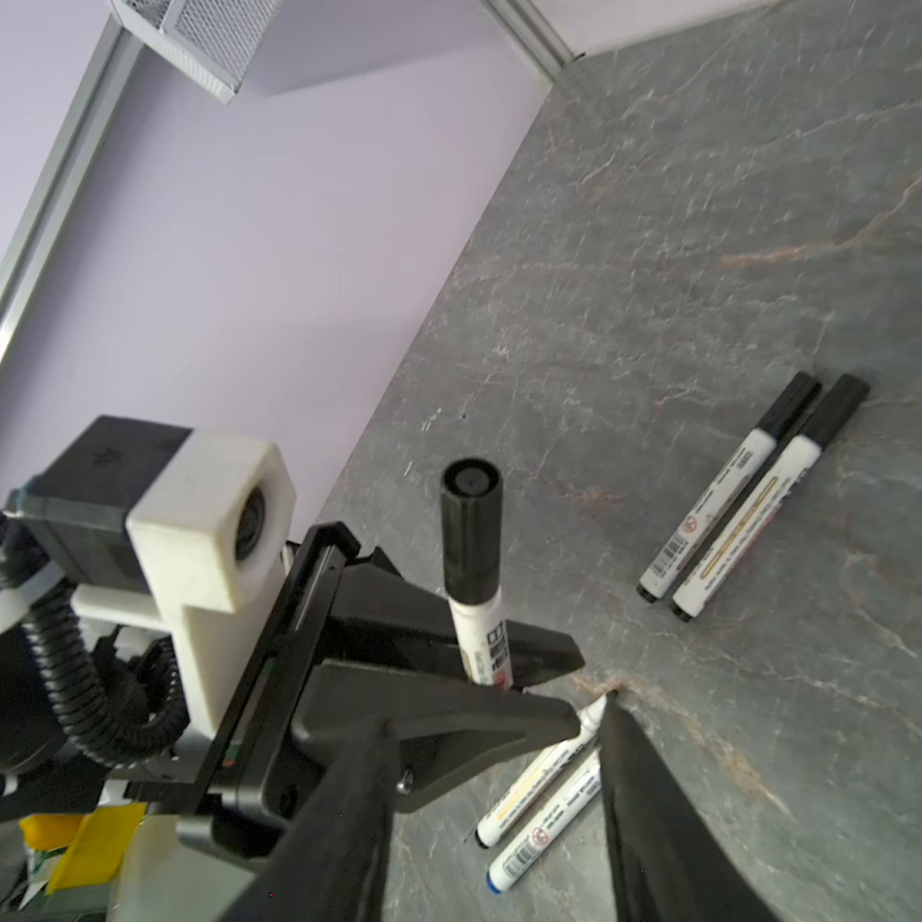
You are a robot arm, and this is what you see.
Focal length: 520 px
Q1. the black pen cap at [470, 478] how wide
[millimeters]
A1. 12 mm

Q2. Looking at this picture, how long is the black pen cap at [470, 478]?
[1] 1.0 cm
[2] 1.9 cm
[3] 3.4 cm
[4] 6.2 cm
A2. 3

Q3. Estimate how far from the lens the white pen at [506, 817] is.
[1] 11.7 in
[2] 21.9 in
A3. 1

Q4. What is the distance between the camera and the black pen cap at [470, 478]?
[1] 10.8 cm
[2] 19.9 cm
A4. 1

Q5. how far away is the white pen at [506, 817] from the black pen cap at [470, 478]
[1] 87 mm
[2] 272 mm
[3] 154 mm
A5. 2

